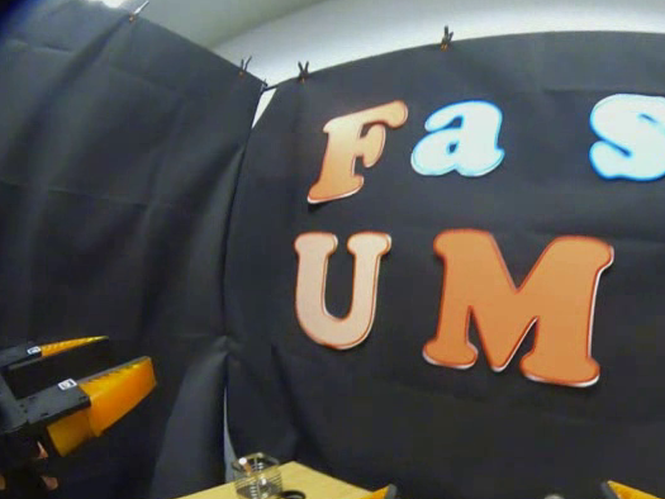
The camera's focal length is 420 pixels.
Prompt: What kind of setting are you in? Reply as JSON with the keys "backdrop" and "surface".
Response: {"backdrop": "black sheets held up with clips", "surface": "light wooden or wood-coloured tabletop"}

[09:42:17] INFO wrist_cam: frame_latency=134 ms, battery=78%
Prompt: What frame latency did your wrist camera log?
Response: 134 ms

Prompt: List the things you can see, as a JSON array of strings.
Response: ["orange letter F", "blue and white letter a", "blue and white letter s", "pale orange letter U", "orange letter M", "black backdrop", "clips", "orange and black gripper fingers", "small see-through or mesh container", "light-coloured tabletop"]

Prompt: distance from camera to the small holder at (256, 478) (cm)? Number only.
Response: 76.0

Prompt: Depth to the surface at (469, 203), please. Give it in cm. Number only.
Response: 79.6

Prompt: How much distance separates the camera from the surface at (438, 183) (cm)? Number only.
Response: 84.4

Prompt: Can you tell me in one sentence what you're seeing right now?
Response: I see large orange and blue-and-white letters on a black backdrop, with orange-tipped gripper fingers to the left and the corner of a table below.

